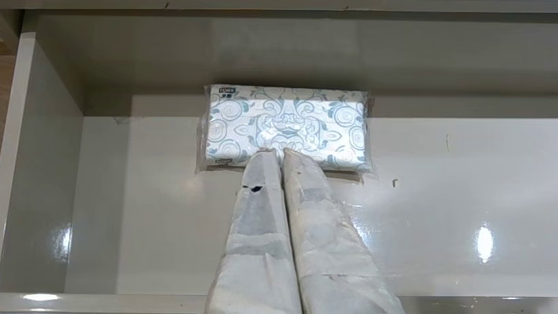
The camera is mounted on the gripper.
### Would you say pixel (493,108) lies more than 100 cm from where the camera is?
no

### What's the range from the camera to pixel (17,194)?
around 38.4 cm

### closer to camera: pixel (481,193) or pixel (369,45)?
pixel (369,45)

